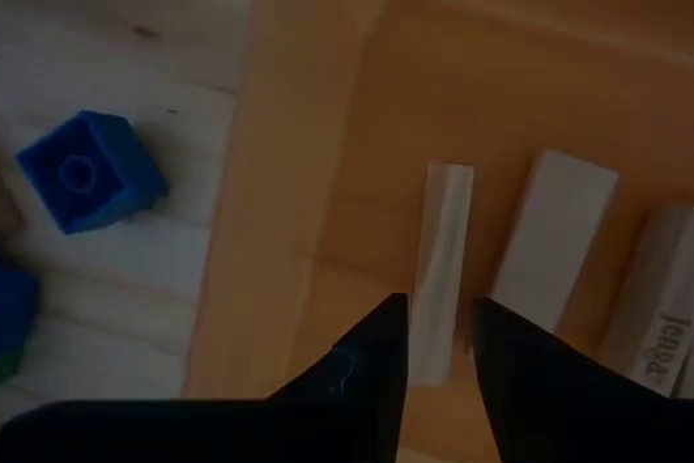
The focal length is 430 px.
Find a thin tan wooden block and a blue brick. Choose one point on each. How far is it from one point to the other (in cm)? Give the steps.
Thin tan wooden block: pixel (433, 308), depth ≈ 13.6 cm
Blue brick: pixel (88, 165), depth ≈ 14.5 cm
Difference in the image plane ≈ 12.8 cm
Depth difference = 14.5 - 13.6 = 0.9 cm
Total distance = sqrt(difference in the image plane^2 + depth difference^2) = sqrt(12.8^2 + 0.9^2) = 12.8 cm
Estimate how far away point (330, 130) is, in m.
0.157
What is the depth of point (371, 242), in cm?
16.2
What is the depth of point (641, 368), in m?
0.134
